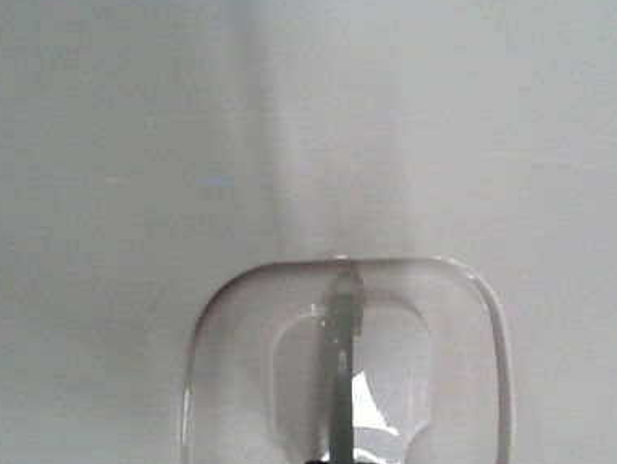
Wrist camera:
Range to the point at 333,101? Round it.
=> ~0.18 m
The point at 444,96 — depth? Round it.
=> ~0.18 m
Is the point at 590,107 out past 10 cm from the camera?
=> Yes
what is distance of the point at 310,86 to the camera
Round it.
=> ~0.18 m
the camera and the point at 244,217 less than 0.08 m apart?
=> No
